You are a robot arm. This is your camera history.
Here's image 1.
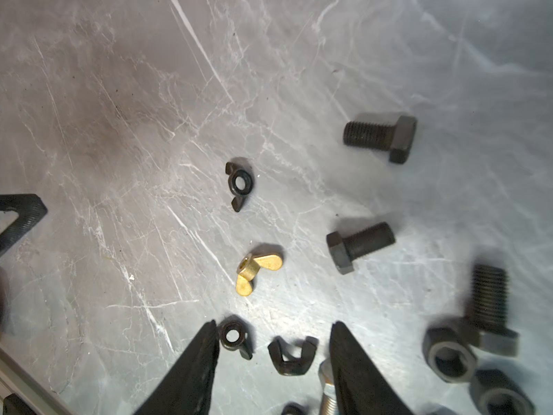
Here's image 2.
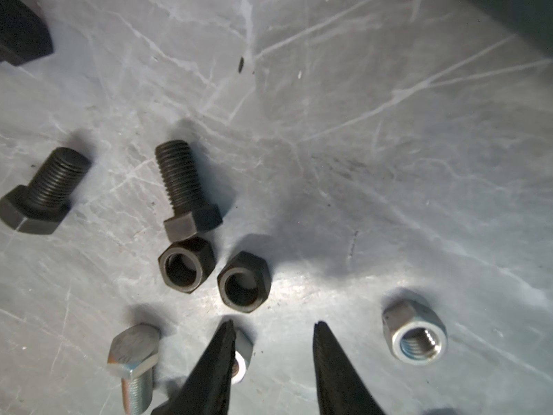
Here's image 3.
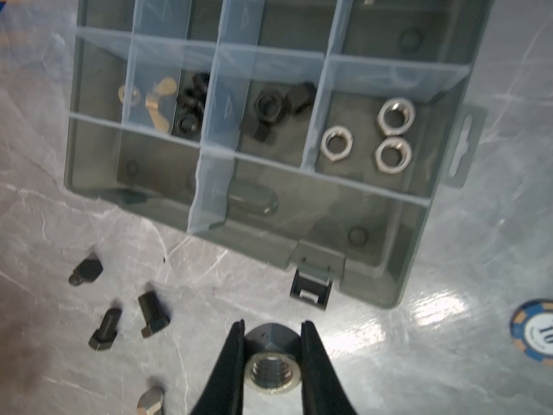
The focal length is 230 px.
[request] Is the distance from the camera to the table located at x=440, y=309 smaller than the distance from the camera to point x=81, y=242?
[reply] Yes
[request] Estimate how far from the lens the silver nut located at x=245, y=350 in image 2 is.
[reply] From the lens, the silver nut located at x=245, y=350 in image 2 is about 12.7 centimetres away.
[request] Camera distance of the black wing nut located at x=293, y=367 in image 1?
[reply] Seen from the camera, the black wing nut located at x=293, y=367 in image 1 lies at a depth of 17.5 centimetres.
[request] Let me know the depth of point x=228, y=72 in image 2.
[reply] The distance from the camera to point x=228, y=72 in image 2 is 10.2 centimetres.
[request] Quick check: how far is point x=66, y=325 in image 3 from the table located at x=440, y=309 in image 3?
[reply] Taking depth into account, point x=66, y=325 in image 3 and the table located at x=440, y=309 in image 3 are 43.6 centimetres apart.
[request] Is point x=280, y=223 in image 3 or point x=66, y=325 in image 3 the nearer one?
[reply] Between point x=280, y=223 in image 3 and point x=66, y=325 in image 3, the one that comes first in depth is point x=280, y=223 in image 3.
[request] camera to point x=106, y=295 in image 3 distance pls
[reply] Point x=106, y=295 in image 3 sits 28.5 centimetres from the camera.
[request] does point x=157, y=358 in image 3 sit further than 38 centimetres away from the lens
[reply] No
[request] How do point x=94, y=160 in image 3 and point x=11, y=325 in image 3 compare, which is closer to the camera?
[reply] Comparing how far point x=94, y=160 in image 3 and point x=11, y=325 in image 3 are from the camera, the nearer is point x=94, y=160 in image 3.
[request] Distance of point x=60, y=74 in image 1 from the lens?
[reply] The distance between the lens and point x=60, y=74 in image 1 is 29.0 centimetres.
